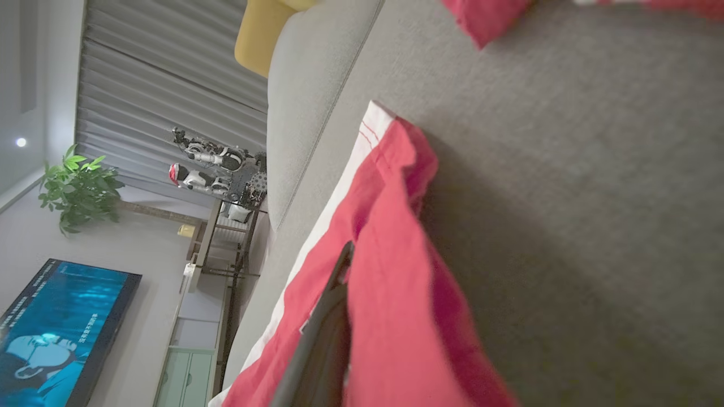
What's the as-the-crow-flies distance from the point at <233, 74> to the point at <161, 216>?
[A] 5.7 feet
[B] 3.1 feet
A
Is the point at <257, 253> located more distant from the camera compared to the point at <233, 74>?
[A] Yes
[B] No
B
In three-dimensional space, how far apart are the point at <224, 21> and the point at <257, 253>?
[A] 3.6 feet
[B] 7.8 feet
B
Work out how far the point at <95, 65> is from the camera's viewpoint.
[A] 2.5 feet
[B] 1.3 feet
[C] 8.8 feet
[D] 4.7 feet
C
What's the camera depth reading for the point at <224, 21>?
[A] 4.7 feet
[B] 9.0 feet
B
